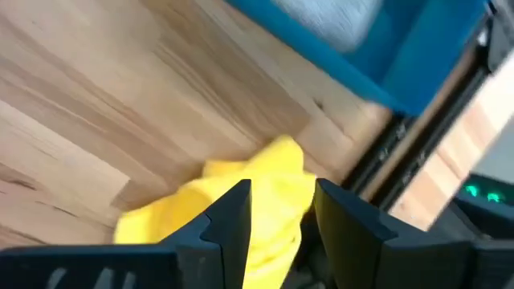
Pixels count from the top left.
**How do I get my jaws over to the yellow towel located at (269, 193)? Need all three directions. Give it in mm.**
left: 3 mm / down: 63 mm / forward: 102 mm

